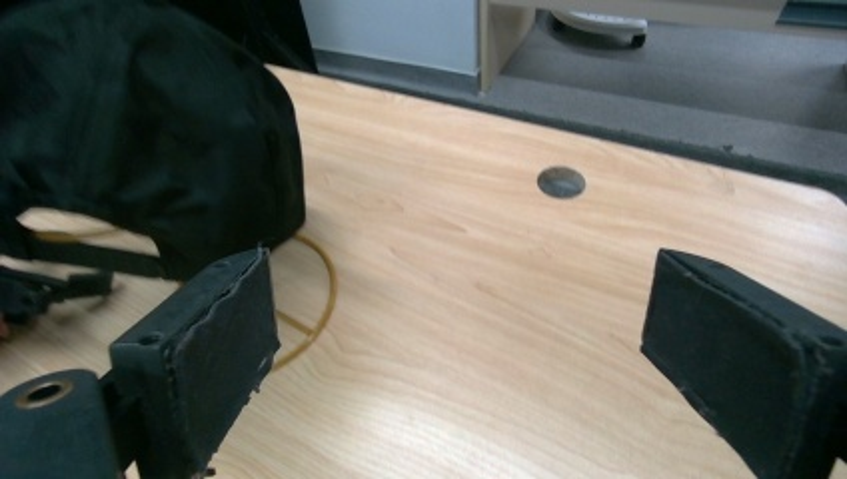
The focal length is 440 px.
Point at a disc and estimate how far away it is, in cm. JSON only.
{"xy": [562, 180], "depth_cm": 47.0}
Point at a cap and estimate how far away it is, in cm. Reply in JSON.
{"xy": [150, 128], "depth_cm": 20.8}
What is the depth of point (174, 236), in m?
0.223
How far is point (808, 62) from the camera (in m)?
1.583
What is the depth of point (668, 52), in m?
1.719
